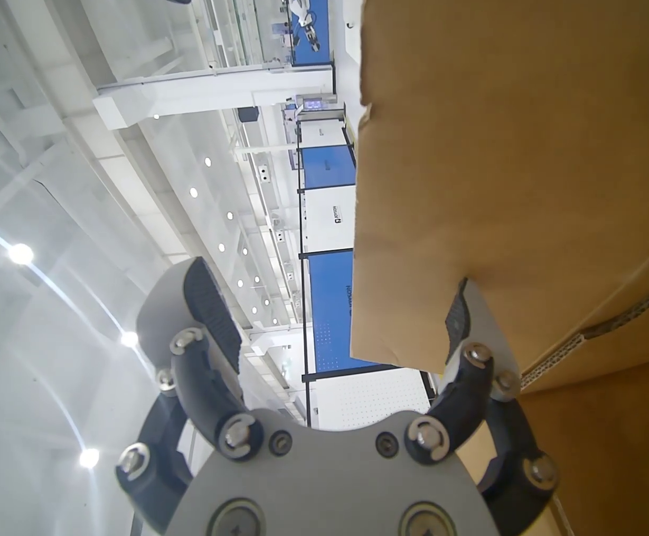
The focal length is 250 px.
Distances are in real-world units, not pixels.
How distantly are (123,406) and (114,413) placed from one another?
256 mm

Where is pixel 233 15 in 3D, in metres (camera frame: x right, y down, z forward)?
(-2.600, -7.080, 6.662)

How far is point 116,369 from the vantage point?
6.412m

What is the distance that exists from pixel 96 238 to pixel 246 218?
4936 mm

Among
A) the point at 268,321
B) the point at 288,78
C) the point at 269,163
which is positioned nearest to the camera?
the point at 288,78

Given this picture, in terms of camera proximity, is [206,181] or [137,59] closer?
[137,59]

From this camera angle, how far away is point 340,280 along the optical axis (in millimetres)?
2830

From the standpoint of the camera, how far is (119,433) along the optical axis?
6.192 metres

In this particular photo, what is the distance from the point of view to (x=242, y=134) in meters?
8.547

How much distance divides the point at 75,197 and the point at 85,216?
0.512 meters

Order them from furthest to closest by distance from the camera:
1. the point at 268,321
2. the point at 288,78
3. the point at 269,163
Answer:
the point at 268,321 → the point at 269,163 → the point at 288,78

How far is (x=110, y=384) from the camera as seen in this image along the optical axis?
20.269 feet

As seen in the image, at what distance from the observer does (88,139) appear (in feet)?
19.735

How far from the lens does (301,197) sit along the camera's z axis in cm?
381.6

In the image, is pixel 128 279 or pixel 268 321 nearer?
pixel 128 279

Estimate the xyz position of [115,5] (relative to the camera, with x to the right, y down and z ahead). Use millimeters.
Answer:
(-5150, -6427, 5514)

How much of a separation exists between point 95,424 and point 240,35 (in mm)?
10850

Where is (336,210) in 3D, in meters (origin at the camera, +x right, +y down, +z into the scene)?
(0.178, -0.814, 3.575)

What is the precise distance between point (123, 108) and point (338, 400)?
7438 mm

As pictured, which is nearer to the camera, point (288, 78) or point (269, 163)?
point (288, 78)

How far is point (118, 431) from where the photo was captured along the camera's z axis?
6178 millimetres

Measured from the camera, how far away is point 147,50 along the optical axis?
6.525 metres

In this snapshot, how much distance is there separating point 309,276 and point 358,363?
1.101 metres
